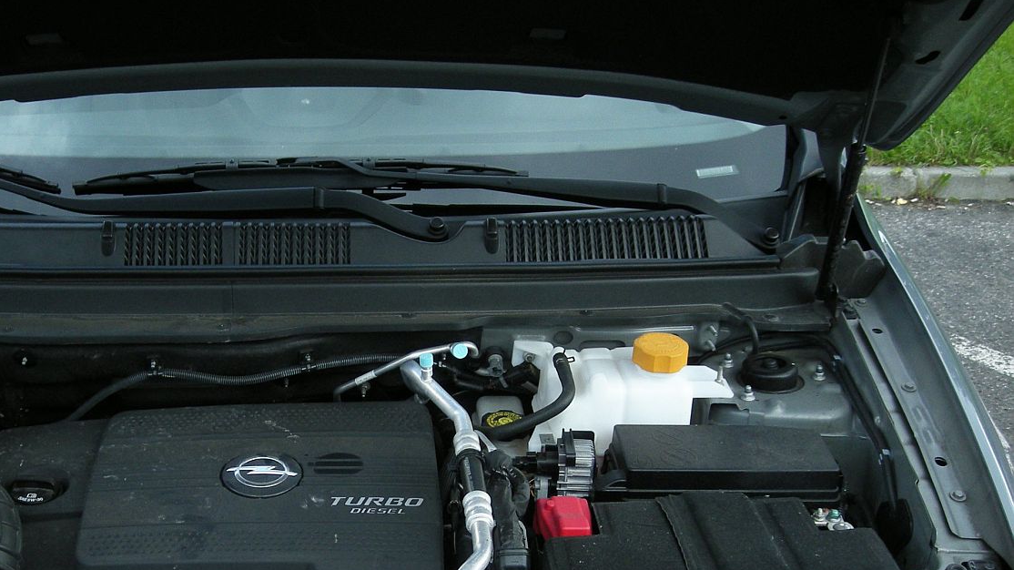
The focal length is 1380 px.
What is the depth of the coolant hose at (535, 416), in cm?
159.4
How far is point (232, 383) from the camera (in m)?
1.68
